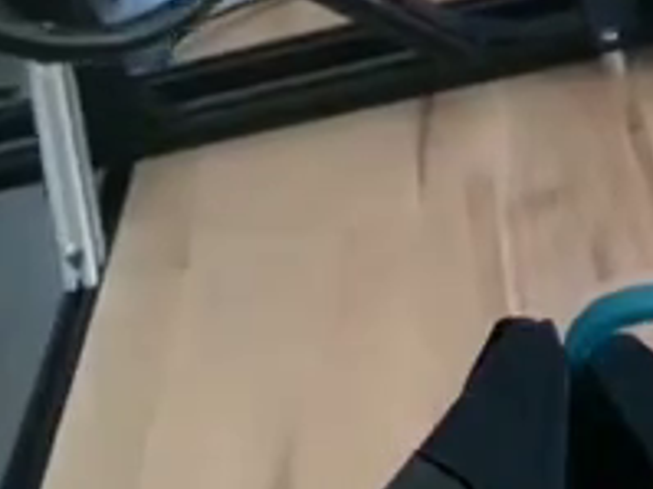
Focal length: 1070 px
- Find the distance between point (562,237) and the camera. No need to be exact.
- approximately 52 cm
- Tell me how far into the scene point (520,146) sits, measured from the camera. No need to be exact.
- approximately 59 cm
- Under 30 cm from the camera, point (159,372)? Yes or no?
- no
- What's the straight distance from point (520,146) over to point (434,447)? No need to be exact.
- approximately 52 cm
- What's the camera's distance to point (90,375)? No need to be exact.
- approximately 57 cm
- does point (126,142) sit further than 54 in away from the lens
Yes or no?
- no
